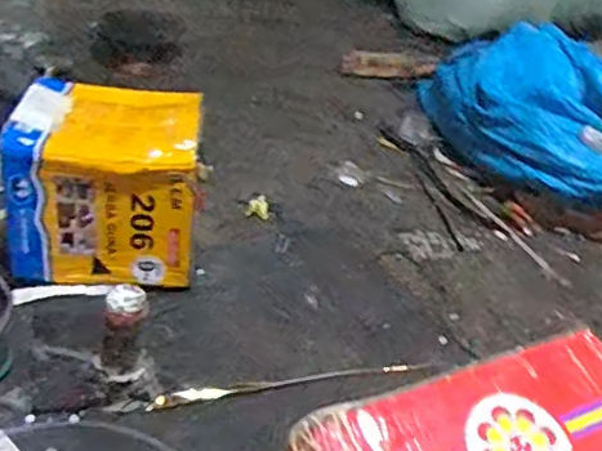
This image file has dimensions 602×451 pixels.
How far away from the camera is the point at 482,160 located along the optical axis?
4.654 ft

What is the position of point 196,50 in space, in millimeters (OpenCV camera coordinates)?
(-255, -427, 1777)

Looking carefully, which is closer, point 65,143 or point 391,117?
point 65,143

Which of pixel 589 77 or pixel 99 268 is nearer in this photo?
pixel 99 268

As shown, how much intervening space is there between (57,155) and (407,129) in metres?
0.855

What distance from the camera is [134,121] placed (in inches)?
41.57

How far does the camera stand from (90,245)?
1.026 m

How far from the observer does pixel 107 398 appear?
91.8 cm

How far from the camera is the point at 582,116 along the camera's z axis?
129.1 cm

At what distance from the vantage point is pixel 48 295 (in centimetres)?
104.4

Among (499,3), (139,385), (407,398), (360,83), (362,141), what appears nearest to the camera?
(407,398)

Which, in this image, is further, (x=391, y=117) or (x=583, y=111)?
(x=391, y=117)

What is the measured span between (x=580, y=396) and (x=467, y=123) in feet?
3.552

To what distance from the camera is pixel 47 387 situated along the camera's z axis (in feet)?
3.044

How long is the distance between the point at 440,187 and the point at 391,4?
36.10 inches

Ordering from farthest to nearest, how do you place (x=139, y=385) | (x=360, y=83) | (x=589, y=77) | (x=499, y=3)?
1. (x=499, y=3)
2. (x=360, y=83)
3. (x=589, y=77)
4. (x=139, y=385)

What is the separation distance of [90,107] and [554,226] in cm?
85.0

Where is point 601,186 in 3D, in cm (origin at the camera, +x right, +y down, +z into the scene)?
(53.7, -7.0, 127.8)

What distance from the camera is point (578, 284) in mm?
1274

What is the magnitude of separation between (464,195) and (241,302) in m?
0.556

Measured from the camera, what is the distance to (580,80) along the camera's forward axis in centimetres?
129.1

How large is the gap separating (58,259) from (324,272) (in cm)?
40.5

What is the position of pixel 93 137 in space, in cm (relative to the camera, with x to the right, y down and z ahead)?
(-29.1, -12.4, 102.0)
